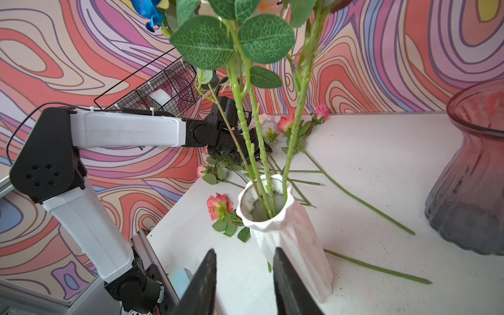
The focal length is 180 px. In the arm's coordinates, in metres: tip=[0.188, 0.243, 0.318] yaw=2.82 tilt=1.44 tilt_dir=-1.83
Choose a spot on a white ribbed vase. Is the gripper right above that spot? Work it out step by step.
White ribbed vase: pixel (289, 245)
Going straight down, the gripper lands: below the picture
Offset right in the picture ≈ 0.009 m
Offset up in the picture ≈ 0.061 m
Picture right, in the arm's axes = (cos(yaw), sin(yaw)) = (cos(2.82), sin(2.82)) = (-0.949, 0.316)
Picture up, in the arm's axes = (-sin(yaw), cos(yaw)) = (-0.316, -0.949)
Move = offset right · picture right + offset up · picture up = 0.009 · (-0.949, 0.316) + 0.061 · (-0.316, -0.949) = (-0.028, -0.055) m
Goal = tip + move = (0.188, 0.243) + (-0.028, -0.055) = (0.160, 0.188) m
Length of the move = √((-0.028)² + (-0.055)²) = 0.062 m
Lined up (within 0.02 m)? 0.062 ≥ 0.02, so no
